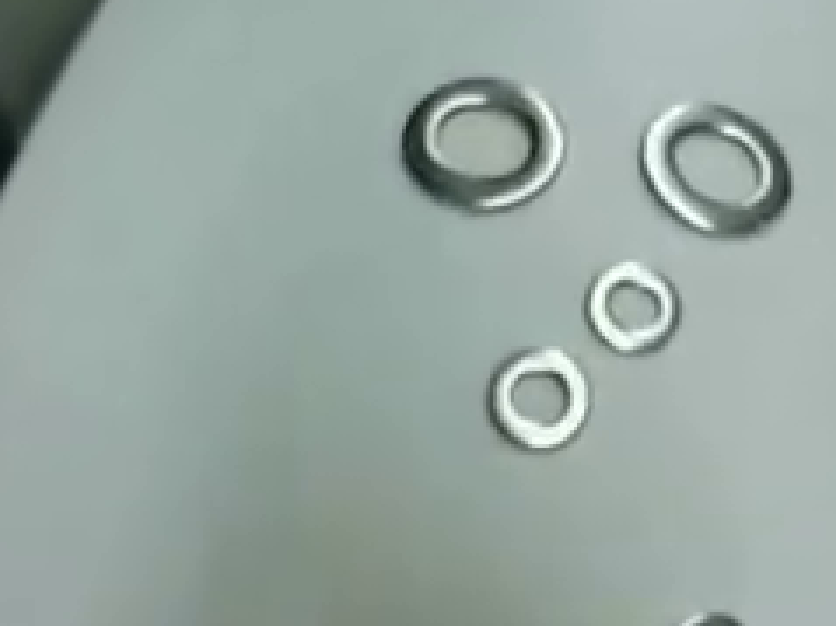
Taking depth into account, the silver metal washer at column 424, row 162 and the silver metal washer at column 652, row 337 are 6.2 centimeters apart.
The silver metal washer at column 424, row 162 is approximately 3.6 centimeters in width.
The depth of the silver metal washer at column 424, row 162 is 15.7 centimeters.
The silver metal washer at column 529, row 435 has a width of 1.9 centimeters.
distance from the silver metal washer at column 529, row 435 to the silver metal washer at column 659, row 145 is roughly 7.5 centimeters
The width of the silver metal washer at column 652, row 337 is 1.9 centimeters.
